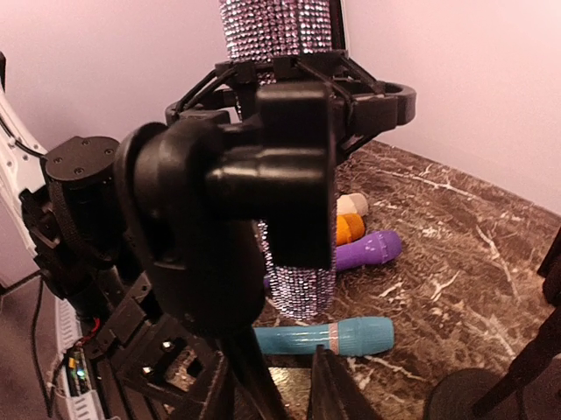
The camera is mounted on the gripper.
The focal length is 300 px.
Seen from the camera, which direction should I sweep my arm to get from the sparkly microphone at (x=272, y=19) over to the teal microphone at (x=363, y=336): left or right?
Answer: Right.
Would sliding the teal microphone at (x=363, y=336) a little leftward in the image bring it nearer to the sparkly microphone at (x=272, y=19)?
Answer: Yes.
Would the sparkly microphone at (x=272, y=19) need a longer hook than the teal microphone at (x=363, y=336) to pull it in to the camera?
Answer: No.
